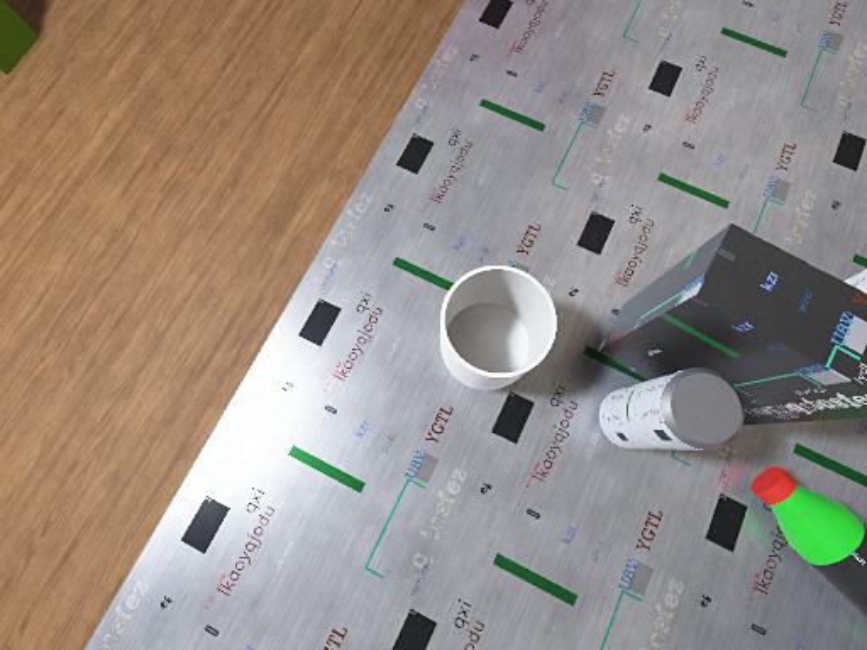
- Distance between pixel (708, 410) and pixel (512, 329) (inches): 7.4 inches
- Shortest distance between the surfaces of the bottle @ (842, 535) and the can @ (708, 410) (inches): 3.3 inches
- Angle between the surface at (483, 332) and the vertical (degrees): 90°
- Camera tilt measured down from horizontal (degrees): 76°
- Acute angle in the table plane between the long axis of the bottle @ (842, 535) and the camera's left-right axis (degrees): 46°
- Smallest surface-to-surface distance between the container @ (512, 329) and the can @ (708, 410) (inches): 2.9 inches
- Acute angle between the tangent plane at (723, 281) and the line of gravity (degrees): 90°
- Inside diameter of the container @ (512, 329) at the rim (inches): 3.2 inches
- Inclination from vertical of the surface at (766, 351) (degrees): 0°
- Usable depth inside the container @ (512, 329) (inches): 3.6 inches
